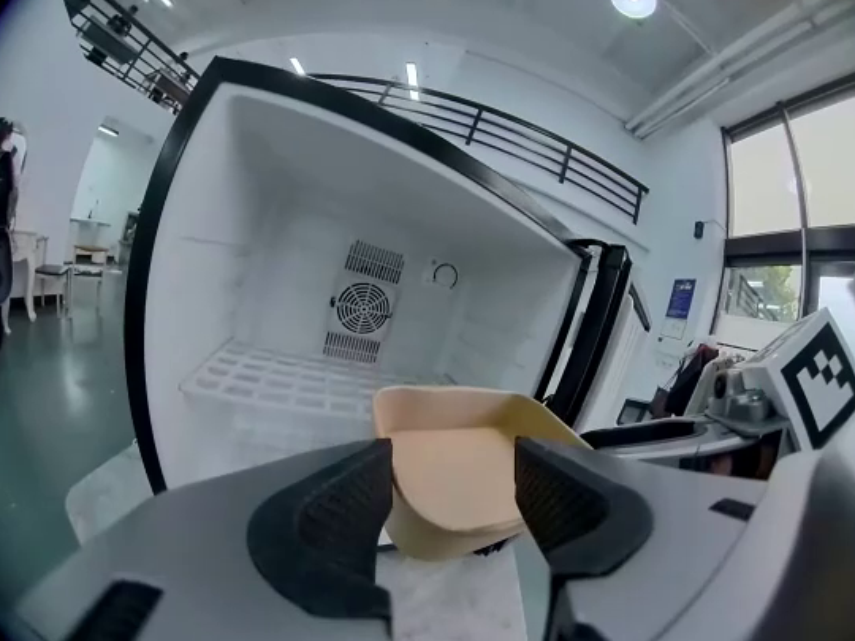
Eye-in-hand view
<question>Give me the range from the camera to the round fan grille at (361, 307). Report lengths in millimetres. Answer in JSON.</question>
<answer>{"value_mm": 350}</answer>
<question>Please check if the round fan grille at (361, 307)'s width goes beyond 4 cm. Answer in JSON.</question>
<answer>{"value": true}</answer>
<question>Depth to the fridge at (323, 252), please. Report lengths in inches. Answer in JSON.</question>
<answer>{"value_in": 12.4}</answer>
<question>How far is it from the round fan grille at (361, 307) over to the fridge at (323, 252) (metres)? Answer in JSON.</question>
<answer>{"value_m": 0.100}</answer>
